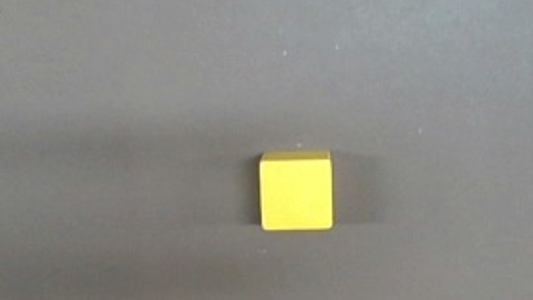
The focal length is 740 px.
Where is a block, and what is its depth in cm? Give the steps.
Position in the image: (296, 179)
Opposite edges: (296, 150), (296, 228)
Size in pixels = 228 - 150 = 78 px
Actual size ≈ 5.5 cm
Depth = focal length × actual size / size in pixels = 740 × 5.5 / 78 = 52.2 cm
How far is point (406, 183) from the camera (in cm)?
55.3
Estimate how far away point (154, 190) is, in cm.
56.6
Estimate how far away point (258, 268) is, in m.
0.576
